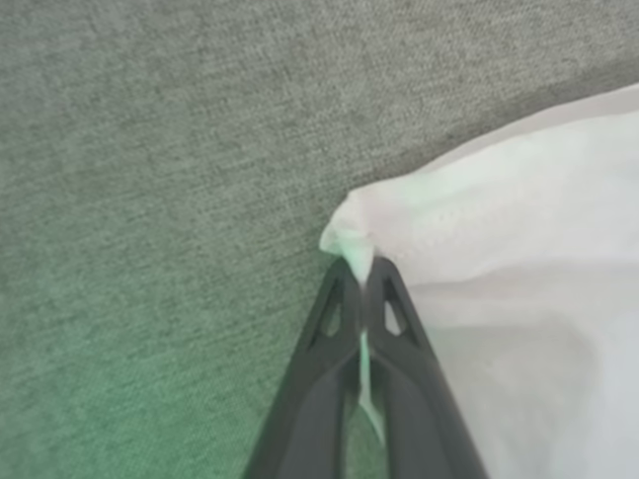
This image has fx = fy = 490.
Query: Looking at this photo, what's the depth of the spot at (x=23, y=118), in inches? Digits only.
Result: 4.2
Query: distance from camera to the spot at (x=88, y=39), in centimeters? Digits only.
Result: 10.5
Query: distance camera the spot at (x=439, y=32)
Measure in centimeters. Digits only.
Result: 11.0
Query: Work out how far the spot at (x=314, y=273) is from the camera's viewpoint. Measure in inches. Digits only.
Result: 4.5
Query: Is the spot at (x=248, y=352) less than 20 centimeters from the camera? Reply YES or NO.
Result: YES.
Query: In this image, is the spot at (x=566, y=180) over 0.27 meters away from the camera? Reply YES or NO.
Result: NO.
